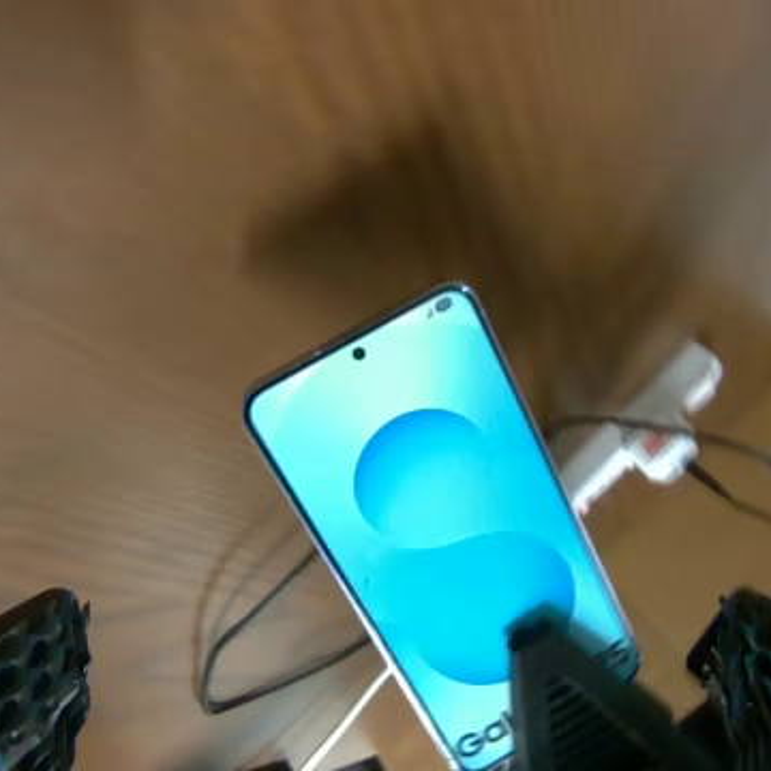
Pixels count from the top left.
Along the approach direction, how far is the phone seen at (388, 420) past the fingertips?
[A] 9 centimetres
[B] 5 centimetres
A
